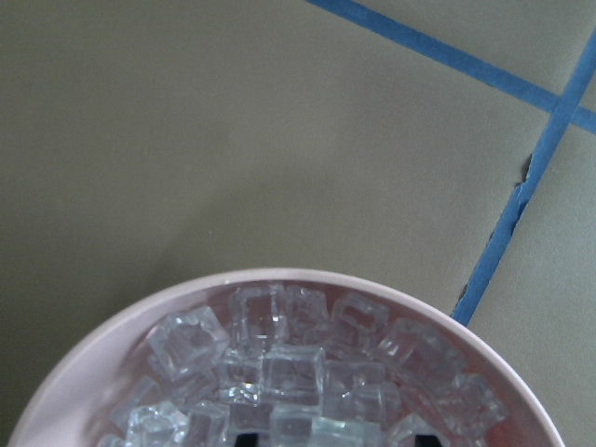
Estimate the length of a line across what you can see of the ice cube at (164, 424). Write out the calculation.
Physical span ≈ 2.4 cm
Edge pixels: (128, 424), (187, 424)
Apparent span = 187 - 128 = 59 px
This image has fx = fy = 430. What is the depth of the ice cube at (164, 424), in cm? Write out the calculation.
Depth = focal length · physical span / apparent span = 430 · 2.4 / 59 = 17.5 cm
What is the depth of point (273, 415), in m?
0.18
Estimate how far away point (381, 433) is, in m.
0.17
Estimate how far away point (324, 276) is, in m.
0.14
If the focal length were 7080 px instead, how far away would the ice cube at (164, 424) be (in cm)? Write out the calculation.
Depth = focal length · physical span / apparent span = 7080 · 2.4 / 59 = 288.0 cm
